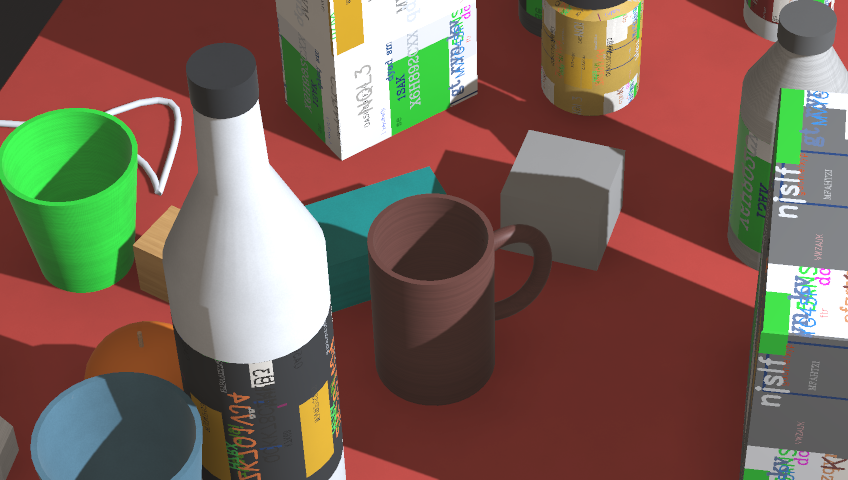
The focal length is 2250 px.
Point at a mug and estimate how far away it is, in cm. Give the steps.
Pixel: (446, 316)
Edge pixels: (402, 398), (476, 207)
Size in the image = sqrt((476 - 402)^2 + (398 - 207)^2) = 205 px
Actual size: about 11.5 cm
Depth = focal length * actual size / size in the image = 2250 * 11.5 / 205 = 126.2 cm
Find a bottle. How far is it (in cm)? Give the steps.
Pixel: (250, 294)
Edge pixels: (164, 272), (326, 257)
Size in the image = sqrt((326 - 164)^2 + (272 - 257)^2) = 163 px
Actual size: about 7.5 cm
Depth = focal length * actual size / size in the image = 2250 * 7.5 / 163 = 103.5 cm
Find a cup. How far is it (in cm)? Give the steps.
Pixel: (74, 171)
Edge pixels: (69, 108), (69, 291)
Size in the image = 291 - 108 = 183 px
Actual size: about 10.4 cm
Depth = focal length * actual size / size in the image = 2250 * 10.4 / 183 = 127.9 cm
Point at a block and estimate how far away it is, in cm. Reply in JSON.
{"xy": [565, 196], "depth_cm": 125.9}
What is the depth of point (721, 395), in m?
1.215
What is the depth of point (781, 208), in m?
1.043
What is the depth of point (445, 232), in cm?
120.7
